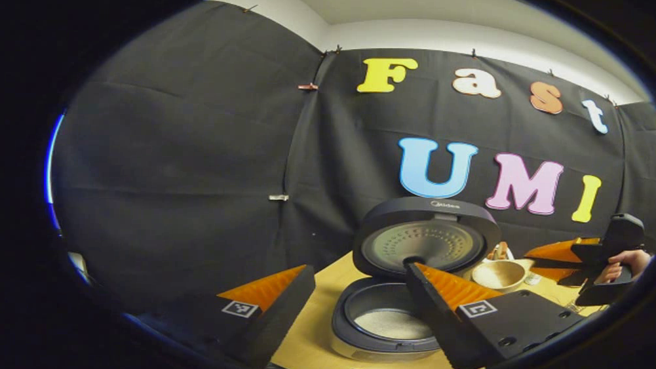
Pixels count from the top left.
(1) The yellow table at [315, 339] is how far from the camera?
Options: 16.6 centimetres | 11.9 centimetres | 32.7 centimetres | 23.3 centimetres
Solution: 32.7 centimetres
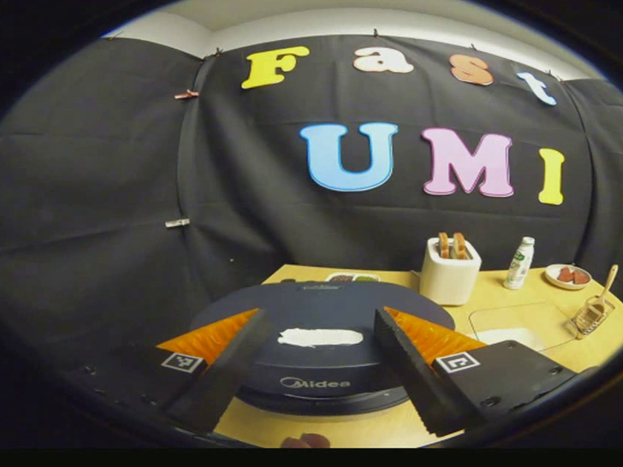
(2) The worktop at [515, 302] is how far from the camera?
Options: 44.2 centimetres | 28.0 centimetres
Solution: 44.2 centimetres
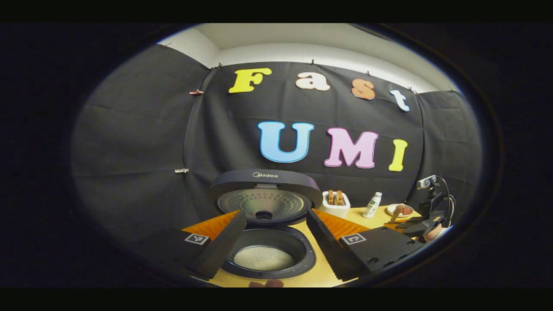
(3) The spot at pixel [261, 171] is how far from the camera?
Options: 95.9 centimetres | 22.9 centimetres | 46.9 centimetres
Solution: 22.9 centimetres
